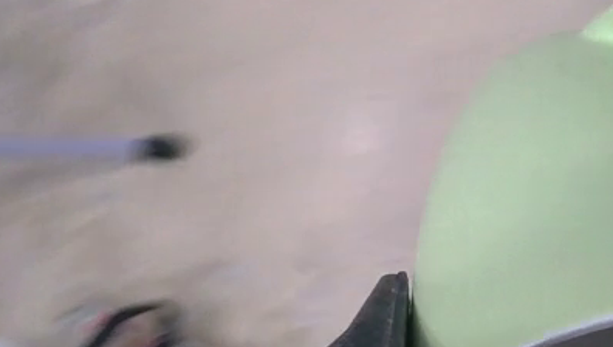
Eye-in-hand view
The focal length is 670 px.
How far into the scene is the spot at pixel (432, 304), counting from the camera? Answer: Roughly 4.1 inches.
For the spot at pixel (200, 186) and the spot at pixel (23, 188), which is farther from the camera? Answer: The spot at pixel (23, 188).
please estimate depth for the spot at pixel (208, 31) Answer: Roughly 20.4 inches.
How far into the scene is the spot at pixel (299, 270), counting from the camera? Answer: Roughly 17.2 inches.
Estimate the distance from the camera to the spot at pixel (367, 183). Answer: Roughly 16.2 inches.
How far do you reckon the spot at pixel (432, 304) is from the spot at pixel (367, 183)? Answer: Roughly 12.1 inches.
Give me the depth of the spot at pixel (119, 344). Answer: Roughly 18.4 inches.
